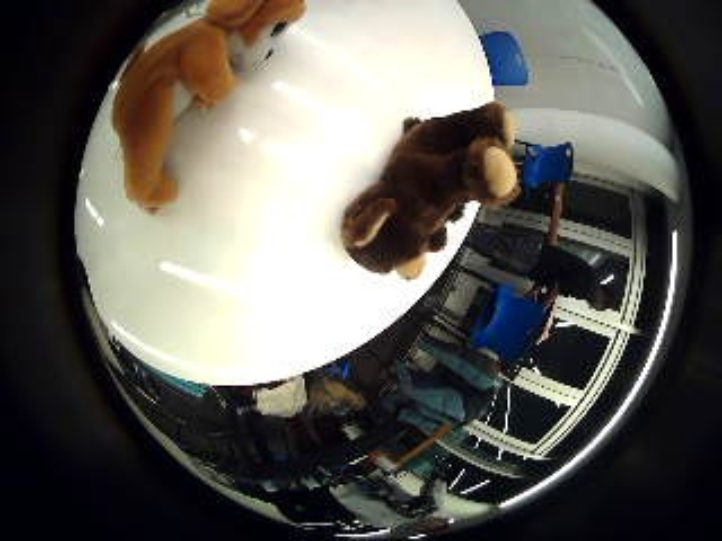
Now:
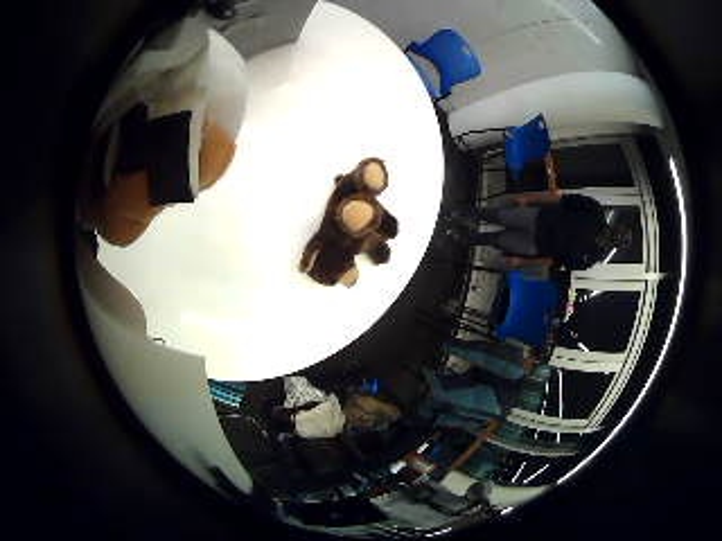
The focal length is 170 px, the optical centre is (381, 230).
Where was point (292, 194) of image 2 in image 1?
[346, 117]
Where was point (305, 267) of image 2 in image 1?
[360, 233]
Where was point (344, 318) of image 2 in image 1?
[365, 315]
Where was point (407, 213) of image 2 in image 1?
hidden
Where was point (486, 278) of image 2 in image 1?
[468, 282]
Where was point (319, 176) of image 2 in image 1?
[387, 109]
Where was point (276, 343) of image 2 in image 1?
[266, 343]
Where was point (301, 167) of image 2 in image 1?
[368, 87]
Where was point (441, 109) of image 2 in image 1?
hidden
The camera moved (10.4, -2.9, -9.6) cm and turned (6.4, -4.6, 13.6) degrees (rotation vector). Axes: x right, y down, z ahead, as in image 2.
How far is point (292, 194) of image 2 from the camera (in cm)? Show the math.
Match in image 1: (346, 117)
Lens distortion: too large to triangulate
Depth ≈ 26.8 cm
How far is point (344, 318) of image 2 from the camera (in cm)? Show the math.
Match in image 1: (365, 315)
Lens distortion: too large to triangulate
Depth ≈ 31.8 cm
